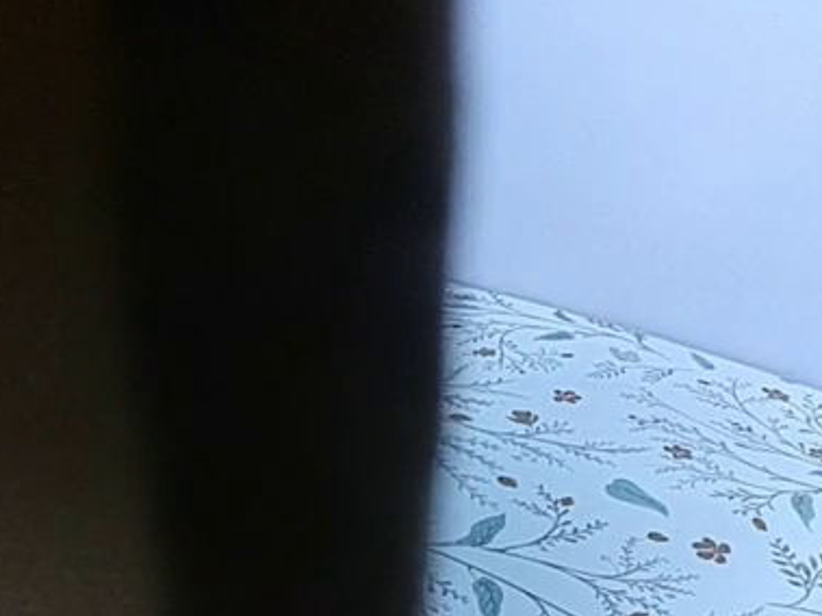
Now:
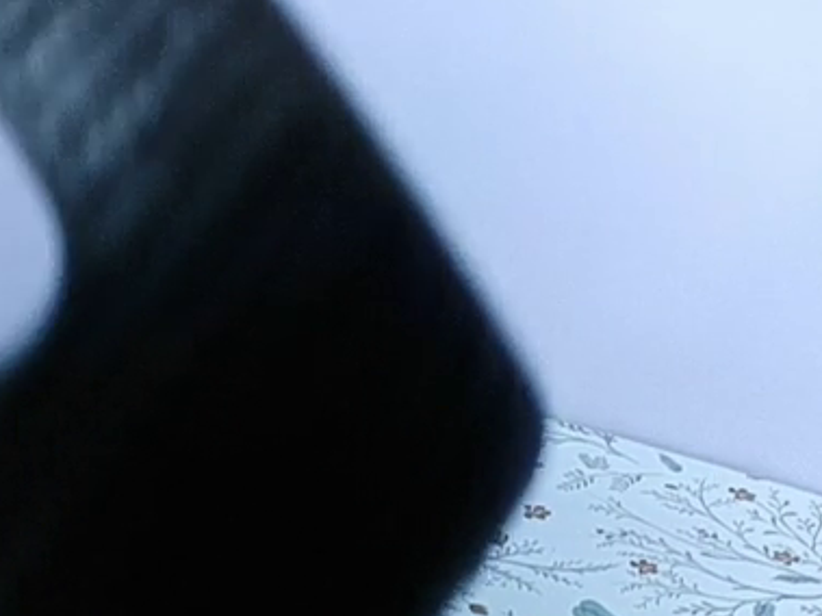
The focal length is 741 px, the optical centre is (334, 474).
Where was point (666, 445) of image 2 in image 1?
[698, 346]
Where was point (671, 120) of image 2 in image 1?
[706, 16]
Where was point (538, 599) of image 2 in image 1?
[570, 475]
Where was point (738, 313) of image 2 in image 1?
[773, 211]
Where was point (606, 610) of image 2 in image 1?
[640, 489]
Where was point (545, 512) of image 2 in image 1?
[575, 397]
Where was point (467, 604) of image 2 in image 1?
[495, 476]
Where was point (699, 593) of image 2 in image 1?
[735, 480]
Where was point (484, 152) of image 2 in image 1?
[516, 46]
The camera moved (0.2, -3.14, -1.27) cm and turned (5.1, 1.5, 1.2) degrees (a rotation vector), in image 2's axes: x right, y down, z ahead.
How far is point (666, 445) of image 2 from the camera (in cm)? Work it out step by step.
Same point in image 1: (698, 346)
Lens distortion: too large to triangulate
Estimated depth ≈ 48.8 cm
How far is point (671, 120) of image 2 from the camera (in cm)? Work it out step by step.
Same point in image 1: (706, 16)
Lens distortion: too large to triangulate
Estimated depth ≈ 40.5 cm
